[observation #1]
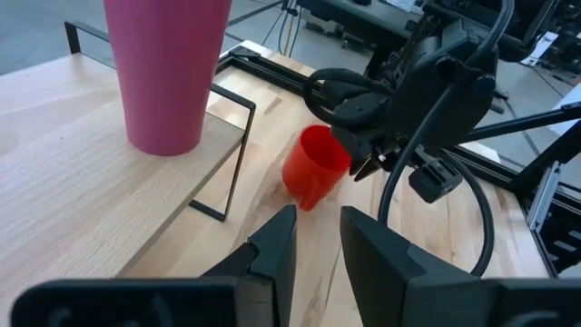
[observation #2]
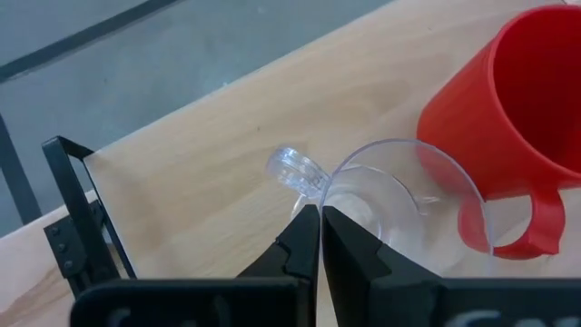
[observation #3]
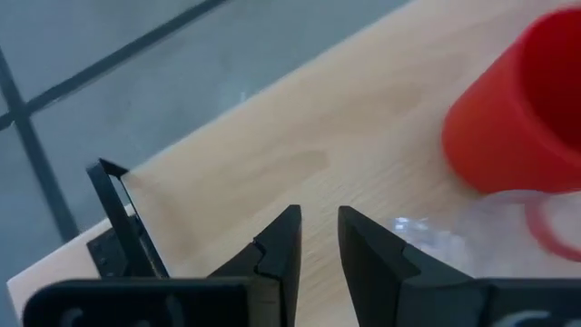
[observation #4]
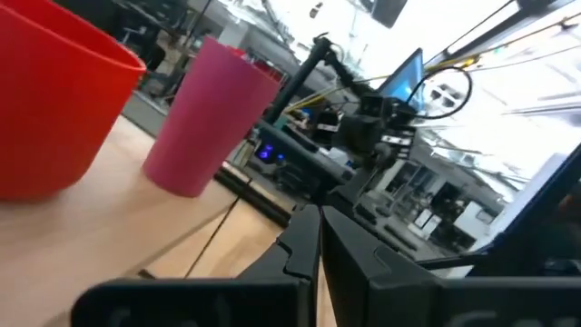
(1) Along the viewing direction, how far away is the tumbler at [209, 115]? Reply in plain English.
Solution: Roughly 9.5 inches from the viewpoint.
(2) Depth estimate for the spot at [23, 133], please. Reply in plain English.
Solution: Around 5.9 inches.
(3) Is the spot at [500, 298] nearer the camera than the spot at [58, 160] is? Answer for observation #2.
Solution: Yes.
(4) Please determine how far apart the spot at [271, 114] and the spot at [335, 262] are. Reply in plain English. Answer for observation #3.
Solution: Roughly 4.8 inches in a straight line.
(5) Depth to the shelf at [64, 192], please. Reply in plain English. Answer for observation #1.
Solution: About 7.5 inches.
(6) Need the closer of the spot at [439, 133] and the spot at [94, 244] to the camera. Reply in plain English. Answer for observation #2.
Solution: The spot at [94, 244], it seems.
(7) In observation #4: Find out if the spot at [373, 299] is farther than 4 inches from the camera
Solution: No.
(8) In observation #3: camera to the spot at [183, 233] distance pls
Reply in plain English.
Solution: I'd estimate 8.2 inches.
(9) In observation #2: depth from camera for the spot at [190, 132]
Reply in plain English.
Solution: Maybe 8.3 inches.
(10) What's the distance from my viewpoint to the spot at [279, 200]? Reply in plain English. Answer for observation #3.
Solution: Around 8.6 inches.
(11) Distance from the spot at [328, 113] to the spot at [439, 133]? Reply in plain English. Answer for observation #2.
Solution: About 3.1 inches apart.
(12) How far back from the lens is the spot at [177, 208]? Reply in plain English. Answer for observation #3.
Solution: It's 8.4 inches away.
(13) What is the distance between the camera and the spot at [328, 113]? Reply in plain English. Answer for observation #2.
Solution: That's 8.9 inches.
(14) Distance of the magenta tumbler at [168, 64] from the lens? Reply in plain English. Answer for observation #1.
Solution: 7.1 inches, roughly.
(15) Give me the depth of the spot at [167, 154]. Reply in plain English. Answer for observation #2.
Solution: The camera is 8.1 inches from the spot at [167, 154].
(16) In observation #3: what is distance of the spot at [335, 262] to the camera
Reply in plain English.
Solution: 8.2 inches or so.
